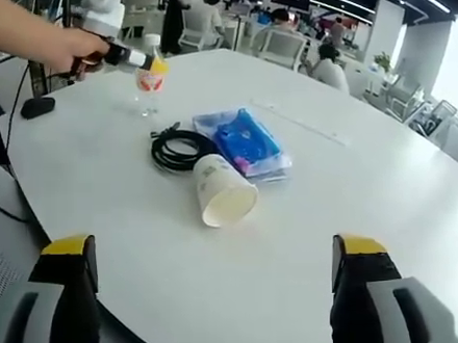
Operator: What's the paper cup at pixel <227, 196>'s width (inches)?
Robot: 2.5
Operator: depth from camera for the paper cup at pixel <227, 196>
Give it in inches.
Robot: 9.9
